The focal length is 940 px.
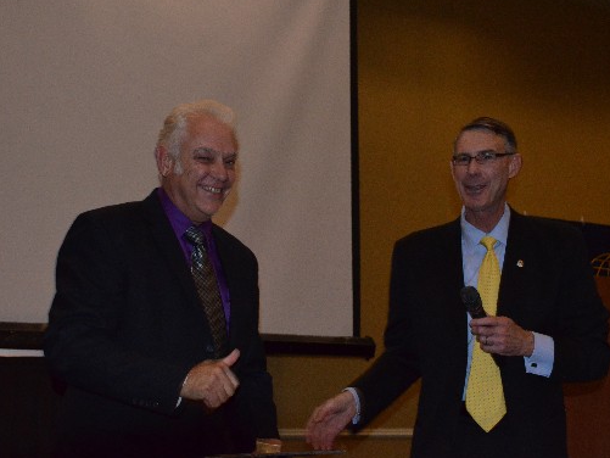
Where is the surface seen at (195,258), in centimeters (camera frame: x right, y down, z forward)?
(-35, 9, 298)

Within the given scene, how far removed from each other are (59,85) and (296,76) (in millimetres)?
1296

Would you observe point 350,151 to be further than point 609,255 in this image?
No

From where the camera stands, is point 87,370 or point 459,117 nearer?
point 87,370

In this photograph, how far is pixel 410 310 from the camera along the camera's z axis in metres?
3.04

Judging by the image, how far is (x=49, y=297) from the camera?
4.01m

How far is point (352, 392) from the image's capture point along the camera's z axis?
295 centimetres

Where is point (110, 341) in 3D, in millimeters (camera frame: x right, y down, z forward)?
(-530, 306, 2578)

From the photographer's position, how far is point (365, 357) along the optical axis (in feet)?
16.3

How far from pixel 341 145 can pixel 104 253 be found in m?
2.44

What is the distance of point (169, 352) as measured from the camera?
2751mm

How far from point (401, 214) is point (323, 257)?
48.3 inches

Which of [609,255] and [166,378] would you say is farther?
[609,255]

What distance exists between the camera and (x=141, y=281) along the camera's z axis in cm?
277

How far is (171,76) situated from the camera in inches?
174

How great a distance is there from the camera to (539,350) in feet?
8.91

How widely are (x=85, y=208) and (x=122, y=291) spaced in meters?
1.48

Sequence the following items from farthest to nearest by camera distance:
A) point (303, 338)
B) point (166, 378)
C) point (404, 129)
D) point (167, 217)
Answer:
1. point (404, 129)
2. point (303, 338)
3. point (167, 217)
4. point (166, 378)

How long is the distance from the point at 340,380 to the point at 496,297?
9.06ft

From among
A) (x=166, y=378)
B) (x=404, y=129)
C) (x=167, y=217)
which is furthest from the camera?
(x=404, y=129)

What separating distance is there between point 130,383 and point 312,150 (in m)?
2.60

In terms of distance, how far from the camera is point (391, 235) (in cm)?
588

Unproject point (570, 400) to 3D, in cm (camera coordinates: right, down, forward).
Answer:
(160, 103, 564)
